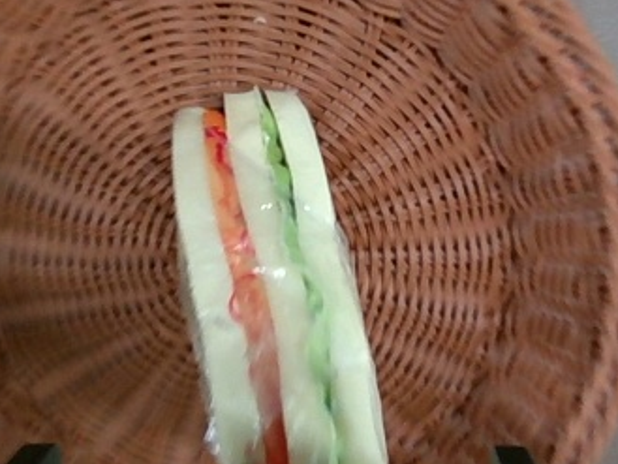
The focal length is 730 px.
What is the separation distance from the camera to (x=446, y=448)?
0.295m

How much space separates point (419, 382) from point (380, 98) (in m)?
0.116

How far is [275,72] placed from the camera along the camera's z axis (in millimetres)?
277

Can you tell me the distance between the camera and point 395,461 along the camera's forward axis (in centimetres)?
30.3

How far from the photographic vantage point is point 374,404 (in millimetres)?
215

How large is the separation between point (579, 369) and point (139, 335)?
0.560ft

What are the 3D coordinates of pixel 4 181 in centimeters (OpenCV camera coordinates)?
(-12.0, -2.0, 29.1)

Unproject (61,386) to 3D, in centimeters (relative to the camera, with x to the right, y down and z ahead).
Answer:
(-10.2, 6.4, 30.6)

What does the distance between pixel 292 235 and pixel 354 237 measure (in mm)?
63

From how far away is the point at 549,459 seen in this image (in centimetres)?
25.7

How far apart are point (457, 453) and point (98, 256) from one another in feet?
0.537

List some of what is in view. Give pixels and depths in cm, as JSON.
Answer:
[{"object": "sandwich", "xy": [277, 320], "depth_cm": 21.5}, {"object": "round wicker basket", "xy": [519, 102], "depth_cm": 25.4}]

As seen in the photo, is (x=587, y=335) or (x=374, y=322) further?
(x=374, y=322)

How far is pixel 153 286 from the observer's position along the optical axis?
0.295 m

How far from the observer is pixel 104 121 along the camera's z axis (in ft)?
0.926

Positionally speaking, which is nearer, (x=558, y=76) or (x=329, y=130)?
(x=558, y=76)

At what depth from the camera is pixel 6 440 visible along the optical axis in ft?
0.976

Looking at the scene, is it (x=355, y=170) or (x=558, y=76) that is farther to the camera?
(x=355, y=170)
